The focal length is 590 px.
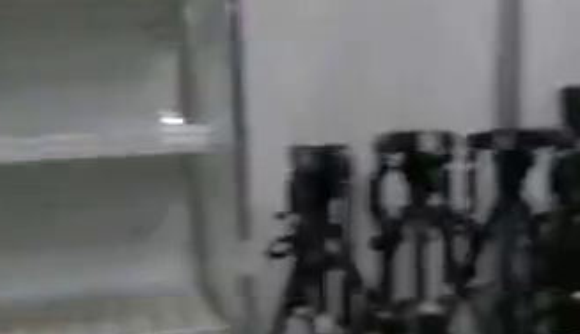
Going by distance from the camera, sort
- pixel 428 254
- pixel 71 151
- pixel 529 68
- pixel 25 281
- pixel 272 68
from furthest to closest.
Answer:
1. pixel 529 68
2. pixel 272 68
3. pixel 428 254
4. pixel 25 281
5. pixel 71 151

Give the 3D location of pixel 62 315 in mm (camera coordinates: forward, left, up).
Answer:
(1139, 459, -298)

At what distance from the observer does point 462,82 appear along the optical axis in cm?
190.6

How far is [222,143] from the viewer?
1.05m

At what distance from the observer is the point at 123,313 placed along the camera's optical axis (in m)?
1.15

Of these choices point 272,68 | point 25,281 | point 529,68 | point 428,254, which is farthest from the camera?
point 529,68

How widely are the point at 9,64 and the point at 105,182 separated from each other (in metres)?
0.33

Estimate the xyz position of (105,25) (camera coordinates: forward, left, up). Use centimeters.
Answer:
(139.1, 43.1, 32.4)

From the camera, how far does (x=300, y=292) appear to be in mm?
1353

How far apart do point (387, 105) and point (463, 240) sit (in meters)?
0.48

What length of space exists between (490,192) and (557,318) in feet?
1.26

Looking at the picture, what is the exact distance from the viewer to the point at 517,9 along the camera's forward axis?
6.366 ft

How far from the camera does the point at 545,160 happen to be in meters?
1.55

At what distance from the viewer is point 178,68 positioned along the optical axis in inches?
56.63

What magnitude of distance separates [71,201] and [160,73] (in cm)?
37.1

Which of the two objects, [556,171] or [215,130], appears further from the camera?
[556,171]

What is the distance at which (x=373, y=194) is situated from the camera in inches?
51.46

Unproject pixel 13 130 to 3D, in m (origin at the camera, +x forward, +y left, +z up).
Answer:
(1.323, 0.630, 0.081)

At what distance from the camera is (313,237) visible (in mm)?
1265

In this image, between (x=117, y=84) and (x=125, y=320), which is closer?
(x=125, y=320)

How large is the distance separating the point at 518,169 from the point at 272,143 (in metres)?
0.66

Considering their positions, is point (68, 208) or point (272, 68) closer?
point (68, 208)

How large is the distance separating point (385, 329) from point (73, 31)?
3.252 ft
